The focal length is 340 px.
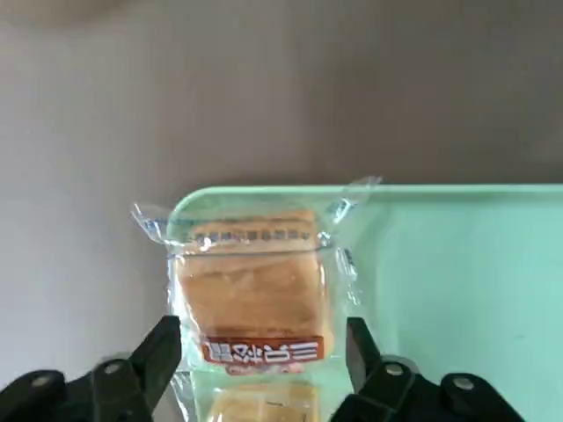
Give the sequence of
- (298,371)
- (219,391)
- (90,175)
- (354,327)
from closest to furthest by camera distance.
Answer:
(354,327) < (298,371) < (90,175) < (219,391)

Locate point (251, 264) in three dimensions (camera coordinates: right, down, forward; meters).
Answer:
(-0.015, 0.022, 0.156)

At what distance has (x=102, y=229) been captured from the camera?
0.224 meters

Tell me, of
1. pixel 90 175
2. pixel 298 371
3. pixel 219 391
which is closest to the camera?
pixel 298 371

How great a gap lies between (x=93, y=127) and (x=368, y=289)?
0.191 metres

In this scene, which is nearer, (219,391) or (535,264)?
(535,264)

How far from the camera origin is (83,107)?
7.88 inches

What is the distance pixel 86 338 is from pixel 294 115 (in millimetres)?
226

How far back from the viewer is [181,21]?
0.177 meters

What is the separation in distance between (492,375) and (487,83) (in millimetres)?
173

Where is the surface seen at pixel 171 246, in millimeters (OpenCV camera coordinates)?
(-51, 14, 157)

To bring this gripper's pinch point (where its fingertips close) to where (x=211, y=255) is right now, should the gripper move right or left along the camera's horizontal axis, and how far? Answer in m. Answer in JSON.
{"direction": "left", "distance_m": 0.024}

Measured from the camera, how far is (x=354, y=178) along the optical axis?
18.8cm

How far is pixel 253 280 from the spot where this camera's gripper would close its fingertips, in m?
0.022

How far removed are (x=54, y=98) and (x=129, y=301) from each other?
13.8cm

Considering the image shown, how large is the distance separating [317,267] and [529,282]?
0.127 meters

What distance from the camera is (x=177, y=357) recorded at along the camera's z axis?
0.141 meters

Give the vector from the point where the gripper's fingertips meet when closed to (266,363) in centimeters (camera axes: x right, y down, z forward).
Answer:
(0.0, 2.3, 1.5)

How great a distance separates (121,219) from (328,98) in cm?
14.9

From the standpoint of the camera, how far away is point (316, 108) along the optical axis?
180 millimetres

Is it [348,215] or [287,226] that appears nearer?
[287,226]

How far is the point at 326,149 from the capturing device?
185mm

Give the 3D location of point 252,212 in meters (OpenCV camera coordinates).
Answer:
(-0.017, -0.002, 0.197)

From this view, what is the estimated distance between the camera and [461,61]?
0.163m

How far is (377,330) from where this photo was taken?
0.699ft

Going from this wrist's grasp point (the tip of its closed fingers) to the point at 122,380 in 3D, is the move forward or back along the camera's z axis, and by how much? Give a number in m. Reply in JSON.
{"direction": "back", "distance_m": 0.062}

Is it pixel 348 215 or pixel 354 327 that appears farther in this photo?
pixel 348 215
